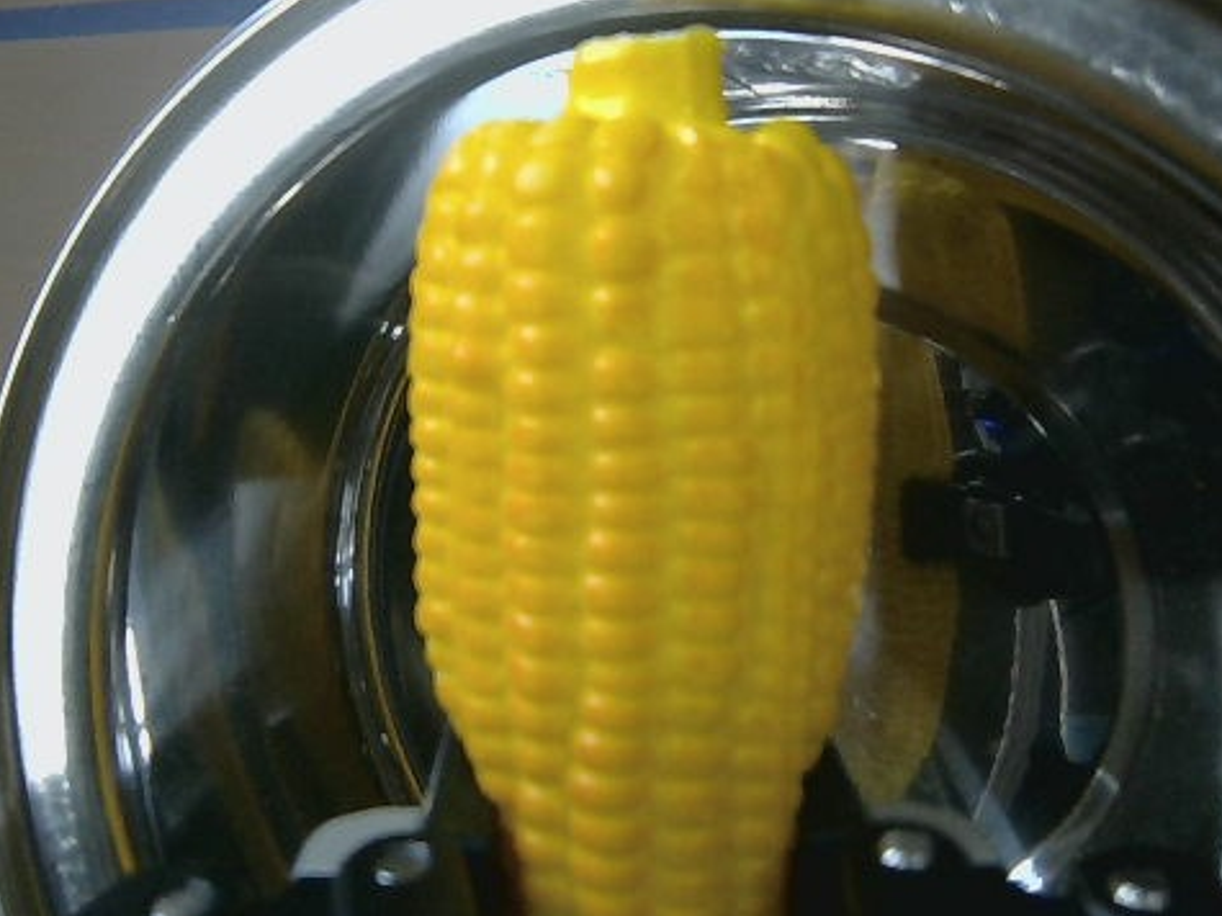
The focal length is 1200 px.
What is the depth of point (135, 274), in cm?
19.0
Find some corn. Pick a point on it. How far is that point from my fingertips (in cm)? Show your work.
Where the fingertips would meet: at (626, 755), depth ≈ 16.0 cm
Corn: at (644, 320), depth ≈ 11.5 cm
Ahead = object depth - fingertip depth = 11.5 - 16.0 = -4.5 cm
Right of the fingertips ≈ -0.2 cm
Down from the fingertips ≈ -5.8 cm
Straight-line distance = √(ahead² + right² + down²) = √((-4.5)² + (-0.2)² + (-5.8)²) = 7.3 cm
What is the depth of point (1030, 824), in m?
0.223
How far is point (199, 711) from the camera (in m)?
0.220
